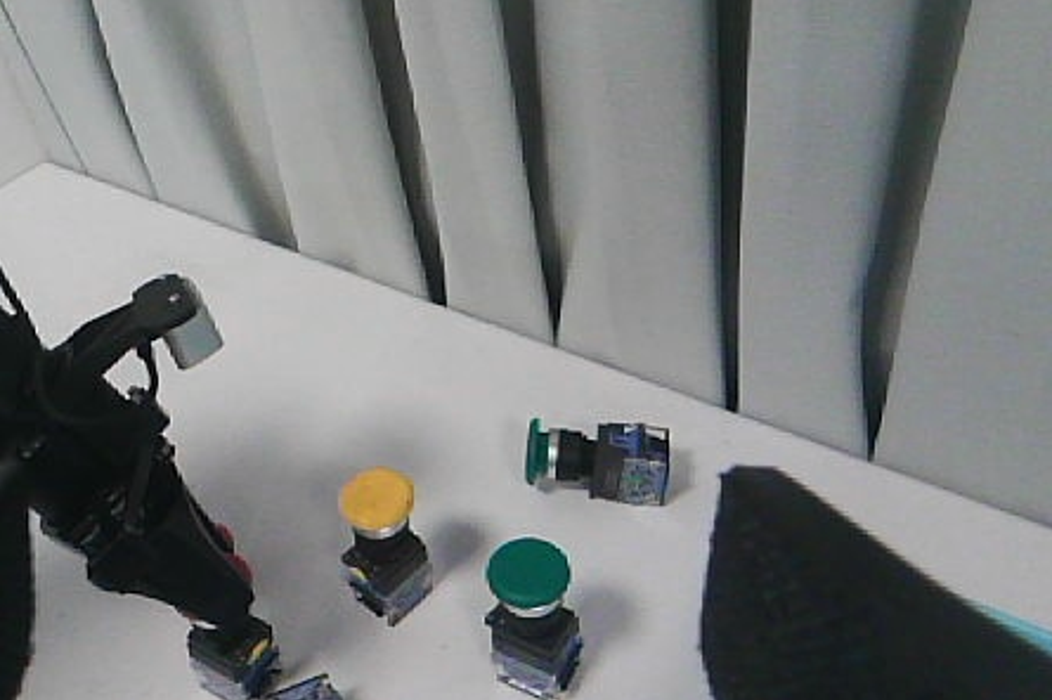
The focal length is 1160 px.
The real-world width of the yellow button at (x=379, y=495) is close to 3.5 cm.
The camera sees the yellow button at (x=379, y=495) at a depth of 57.2 cm.
